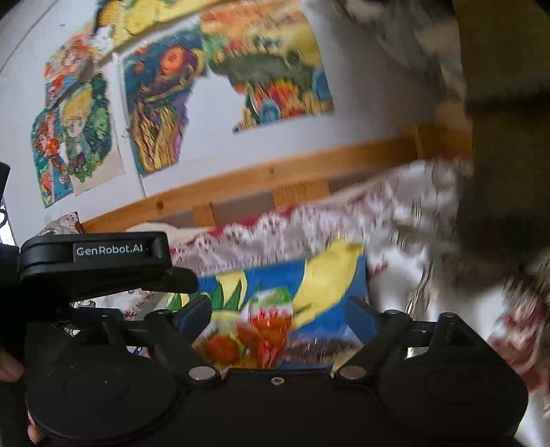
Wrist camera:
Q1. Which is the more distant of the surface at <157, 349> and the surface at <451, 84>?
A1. the surface at <451, 84>

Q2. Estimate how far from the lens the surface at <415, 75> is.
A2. 45.5 centimetres

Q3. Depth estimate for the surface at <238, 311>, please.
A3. 35.6 centimetres

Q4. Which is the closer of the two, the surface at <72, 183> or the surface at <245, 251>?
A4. the surface at <245, 251>

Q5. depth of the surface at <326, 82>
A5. 50.3 centimetres

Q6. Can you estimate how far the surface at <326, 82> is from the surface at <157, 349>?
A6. 60.2 centimetres

